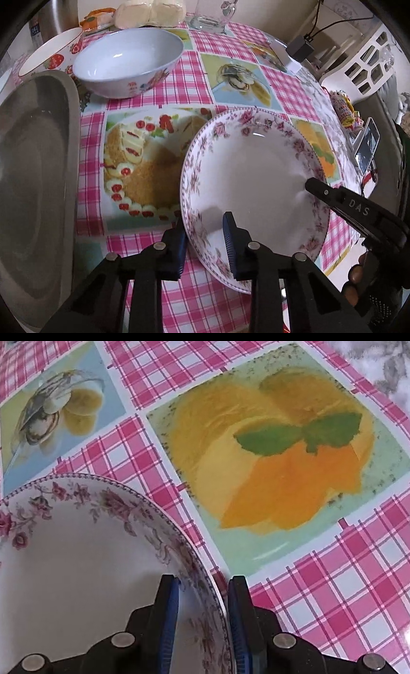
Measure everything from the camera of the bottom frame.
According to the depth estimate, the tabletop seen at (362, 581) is 11.8 cm from the camera.
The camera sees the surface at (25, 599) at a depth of 14.6 cm.
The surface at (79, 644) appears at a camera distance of 13.3 cm.
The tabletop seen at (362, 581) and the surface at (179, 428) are 12.7 cm apart.
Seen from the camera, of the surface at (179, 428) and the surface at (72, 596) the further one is the surface at (179, 428).
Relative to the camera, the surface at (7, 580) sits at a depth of 15.0 cm.
